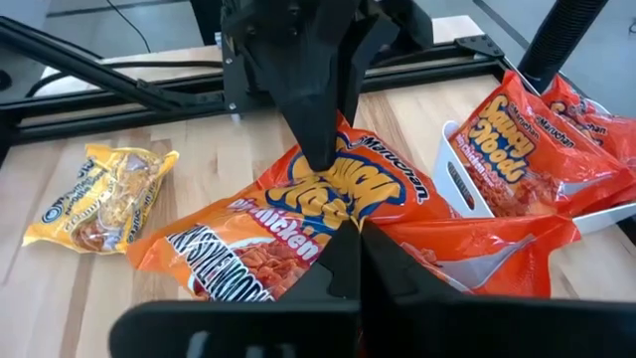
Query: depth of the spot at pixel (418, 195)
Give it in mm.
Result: Roughly 119 mm.
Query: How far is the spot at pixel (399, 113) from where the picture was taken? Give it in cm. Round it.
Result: About 47 cm from the camera.
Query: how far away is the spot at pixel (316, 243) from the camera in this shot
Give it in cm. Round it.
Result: Maybe 11 cm.
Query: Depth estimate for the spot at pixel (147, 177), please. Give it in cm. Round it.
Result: Depth: 36 cm.
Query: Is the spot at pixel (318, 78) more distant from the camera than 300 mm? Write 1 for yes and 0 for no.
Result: 0
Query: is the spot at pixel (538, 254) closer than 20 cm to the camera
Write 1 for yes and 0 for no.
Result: 1
